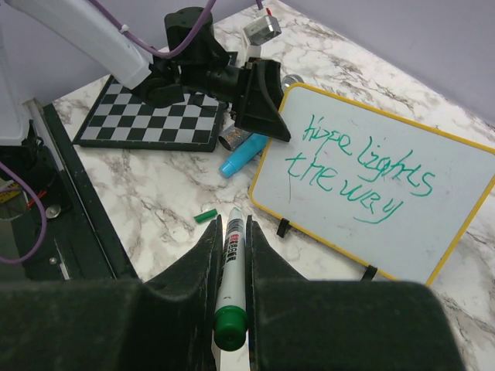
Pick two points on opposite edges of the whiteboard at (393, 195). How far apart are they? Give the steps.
Real size ≈ 29.7 cm
Edges: (266, 148), (468, 223)
Size in pixels = sqrt((468 - 266)^2 + (223 - 148)^2) = 215 px
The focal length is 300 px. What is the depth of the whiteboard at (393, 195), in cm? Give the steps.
Distance = focal length * real size / size in pixels = 300 * 29.7 / 215 = 41.4 cm
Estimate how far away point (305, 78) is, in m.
0.71
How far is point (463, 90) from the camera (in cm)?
61.2
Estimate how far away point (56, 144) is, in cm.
68.2
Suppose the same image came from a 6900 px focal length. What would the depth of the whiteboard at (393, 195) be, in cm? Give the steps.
Distance = focal length * real size / size in pixels = 6900 * 29.7 / 215 = 953.2 cm
